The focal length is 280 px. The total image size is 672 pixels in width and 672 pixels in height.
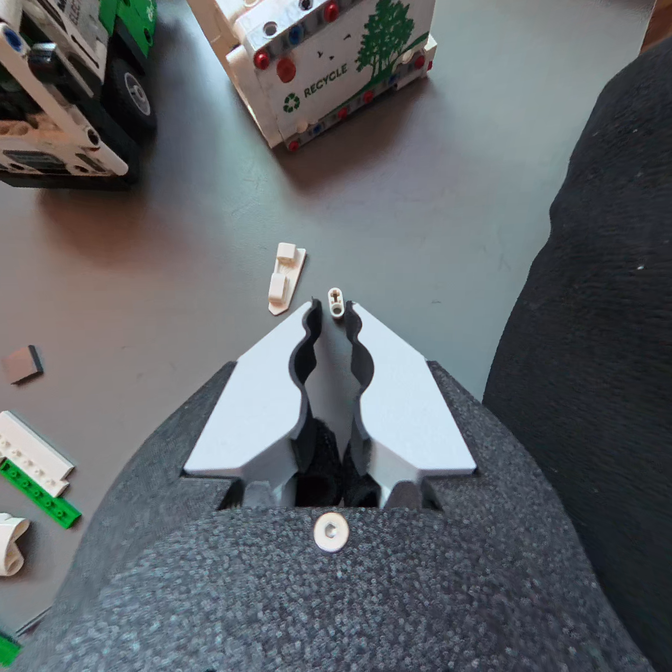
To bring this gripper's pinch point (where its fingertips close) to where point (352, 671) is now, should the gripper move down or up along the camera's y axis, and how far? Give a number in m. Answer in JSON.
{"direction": "down", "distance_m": 0.058}

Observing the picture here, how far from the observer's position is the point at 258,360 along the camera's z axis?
9.6cm

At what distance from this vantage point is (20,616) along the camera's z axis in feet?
0.461

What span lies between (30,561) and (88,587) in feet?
0.548

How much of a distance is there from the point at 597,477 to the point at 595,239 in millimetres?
91

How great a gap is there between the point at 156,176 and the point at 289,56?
10.0 centimetres

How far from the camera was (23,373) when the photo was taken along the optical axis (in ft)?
0.492

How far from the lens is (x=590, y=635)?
41 mm

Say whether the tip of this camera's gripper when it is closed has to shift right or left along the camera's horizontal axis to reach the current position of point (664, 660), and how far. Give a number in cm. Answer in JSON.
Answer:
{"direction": "right", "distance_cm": 8.6}

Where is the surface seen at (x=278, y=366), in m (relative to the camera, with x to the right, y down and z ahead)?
(-0.019, 0.010, 0.093)

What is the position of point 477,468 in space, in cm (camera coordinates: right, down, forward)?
(3.2, 3.0, 6.4)

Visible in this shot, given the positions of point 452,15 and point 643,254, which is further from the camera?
point 452,15

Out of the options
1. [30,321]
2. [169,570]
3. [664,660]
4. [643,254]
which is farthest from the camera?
[30,321]

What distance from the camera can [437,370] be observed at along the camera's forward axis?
0.302ft

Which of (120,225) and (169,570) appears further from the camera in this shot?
(120,225)

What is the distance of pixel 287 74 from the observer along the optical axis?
11.9 cm

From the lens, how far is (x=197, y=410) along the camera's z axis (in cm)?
7.8

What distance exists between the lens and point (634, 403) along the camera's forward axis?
3.53 inches

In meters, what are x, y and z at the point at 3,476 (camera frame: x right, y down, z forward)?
(-0.173, 0.073, 0.146)

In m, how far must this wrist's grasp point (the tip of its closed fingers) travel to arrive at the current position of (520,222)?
0.114

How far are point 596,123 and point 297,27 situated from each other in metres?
0.148

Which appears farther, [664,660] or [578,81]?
[578,81]

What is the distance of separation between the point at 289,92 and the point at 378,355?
0.420 ft

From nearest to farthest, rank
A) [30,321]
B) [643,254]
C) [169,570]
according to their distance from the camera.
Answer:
[169,570], [643,254], [30,321]

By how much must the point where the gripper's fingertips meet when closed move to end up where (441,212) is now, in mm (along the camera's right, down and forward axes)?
(59, -55, 6)

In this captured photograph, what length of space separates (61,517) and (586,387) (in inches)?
9.70

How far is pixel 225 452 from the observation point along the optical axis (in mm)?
67
